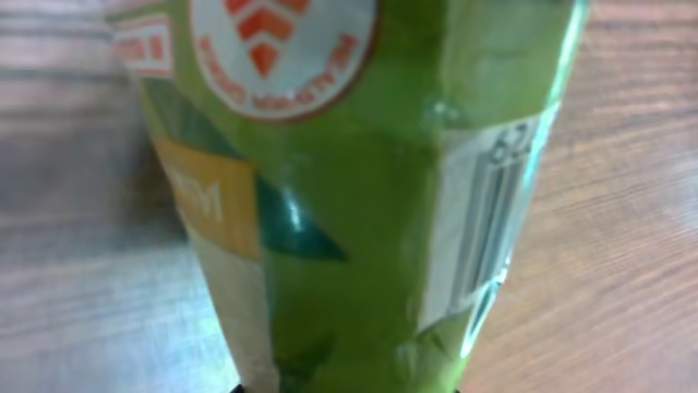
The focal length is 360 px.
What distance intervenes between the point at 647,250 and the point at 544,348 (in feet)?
0.279

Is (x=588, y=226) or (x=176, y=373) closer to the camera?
(x=176, y=373)

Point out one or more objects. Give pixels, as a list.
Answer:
- white round badge (283, 32)
- green pack (360, 218)
- barcode (492, 228)

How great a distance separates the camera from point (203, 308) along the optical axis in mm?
116

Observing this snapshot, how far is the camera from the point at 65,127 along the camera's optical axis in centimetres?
9.1

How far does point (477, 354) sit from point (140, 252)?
0.510 feet

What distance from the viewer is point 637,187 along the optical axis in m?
0.184

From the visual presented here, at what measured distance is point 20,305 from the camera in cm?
9.7

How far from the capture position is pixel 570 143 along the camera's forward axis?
0.520 ft

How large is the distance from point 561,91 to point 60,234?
183mm

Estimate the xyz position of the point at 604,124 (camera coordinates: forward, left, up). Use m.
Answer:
(0.163, -0.120, 0.032)

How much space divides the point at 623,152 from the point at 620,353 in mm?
138

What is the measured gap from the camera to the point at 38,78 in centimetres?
8.6

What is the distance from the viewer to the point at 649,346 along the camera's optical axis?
23.5 centimetres

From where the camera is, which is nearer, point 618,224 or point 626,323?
point 618,224

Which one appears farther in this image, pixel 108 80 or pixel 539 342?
pixel 539 342

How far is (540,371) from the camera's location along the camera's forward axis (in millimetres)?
197

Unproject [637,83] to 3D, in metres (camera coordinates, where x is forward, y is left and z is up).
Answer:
(0.163, -0.136, 0.052)
